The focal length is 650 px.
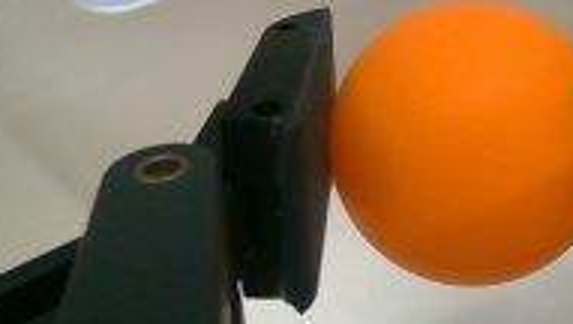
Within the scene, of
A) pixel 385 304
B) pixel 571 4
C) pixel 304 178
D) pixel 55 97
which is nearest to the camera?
pixel 304 178

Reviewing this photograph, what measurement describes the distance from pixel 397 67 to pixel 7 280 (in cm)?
5.8

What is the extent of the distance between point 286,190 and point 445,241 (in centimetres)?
2.8

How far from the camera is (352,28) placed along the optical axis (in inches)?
8.16

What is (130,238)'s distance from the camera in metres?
0.071

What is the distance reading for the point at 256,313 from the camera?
0.230 metres

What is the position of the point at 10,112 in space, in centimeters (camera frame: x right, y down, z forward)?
(-7.4, -1.4, 19.7)

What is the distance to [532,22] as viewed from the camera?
10.0 centimetres

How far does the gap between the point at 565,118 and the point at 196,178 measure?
2.12 inches

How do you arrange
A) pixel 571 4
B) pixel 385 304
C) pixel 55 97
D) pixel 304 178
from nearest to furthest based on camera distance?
pixel 304 178 < pixel 571 4 < pixel 55 97 < pixel 385 304

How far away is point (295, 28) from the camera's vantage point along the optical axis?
11.0 centimetres

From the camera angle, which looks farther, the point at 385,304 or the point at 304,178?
the point at 385,304

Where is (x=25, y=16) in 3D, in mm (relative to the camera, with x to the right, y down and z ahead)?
(-62, -36, 172)

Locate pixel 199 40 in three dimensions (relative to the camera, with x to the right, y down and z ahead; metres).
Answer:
(-0.024, -0.036, 0.196)

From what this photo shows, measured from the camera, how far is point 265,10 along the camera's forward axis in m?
0.192

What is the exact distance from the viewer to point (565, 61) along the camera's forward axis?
9.5cm

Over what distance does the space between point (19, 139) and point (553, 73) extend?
0.160 m

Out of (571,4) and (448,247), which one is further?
(571,4)

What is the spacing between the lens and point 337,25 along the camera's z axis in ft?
0.673

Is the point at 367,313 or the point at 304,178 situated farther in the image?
the point at 367,313

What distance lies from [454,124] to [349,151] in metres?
0.019

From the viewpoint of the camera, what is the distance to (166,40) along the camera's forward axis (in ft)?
0.633

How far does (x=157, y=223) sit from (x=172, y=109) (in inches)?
5.78
